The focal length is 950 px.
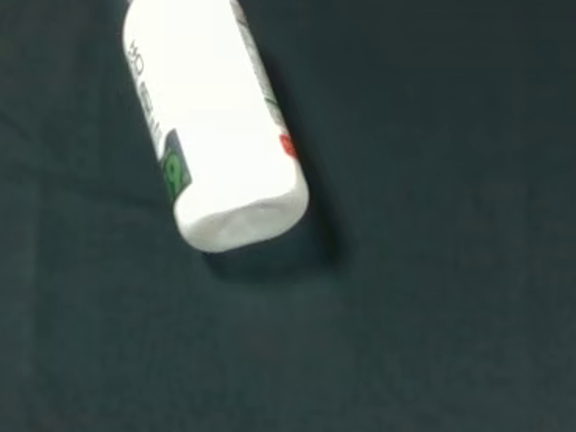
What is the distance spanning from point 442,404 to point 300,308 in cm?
6.8

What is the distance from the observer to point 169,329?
0.384m

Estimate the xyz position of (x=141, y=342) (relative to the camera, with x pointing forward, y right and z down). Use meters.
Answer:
(0.381, -0.059, 0.051)

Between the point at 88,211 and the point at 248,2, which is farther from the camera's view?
the point at 248,2

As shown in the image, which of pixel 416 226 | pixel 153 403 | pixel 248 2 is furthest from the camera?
pixel 248 2

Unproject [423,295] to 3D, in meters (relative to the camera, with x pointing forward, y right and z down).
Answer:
(0.399, 0.056, 0.033)

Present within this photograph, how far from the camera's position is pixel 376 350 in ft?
1.268

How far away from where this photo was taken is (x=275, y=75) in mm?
443

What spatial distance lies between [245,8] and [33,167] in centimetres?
12.8

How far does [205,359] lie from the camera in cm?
38.0

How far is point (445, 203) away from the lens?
1.374ft

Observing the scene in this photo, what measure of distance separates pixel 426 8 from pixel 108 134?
163mm

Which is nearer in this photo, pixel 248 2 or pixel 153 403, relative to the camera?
pixel 153 403

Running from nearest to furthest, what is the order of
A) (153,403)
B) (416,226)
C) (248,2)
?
(153,403), (416,226), (248,2)

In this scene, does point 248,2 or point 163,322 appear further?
point 248,2

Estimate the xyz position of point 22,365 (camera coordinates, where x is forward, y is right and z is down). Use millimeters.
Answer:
(373, -106, 60)

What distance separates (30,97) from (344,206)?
151mm

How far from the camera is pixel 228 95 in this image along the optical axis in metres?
0.385

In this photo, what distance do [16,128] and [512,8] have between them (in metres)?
0.239

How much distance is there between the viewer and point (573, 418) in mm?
379

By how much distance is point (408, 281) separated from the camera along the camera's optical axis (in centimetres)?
40.1

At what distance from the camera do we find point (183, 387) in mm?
374

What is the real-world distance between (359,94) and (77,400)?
18.7cm
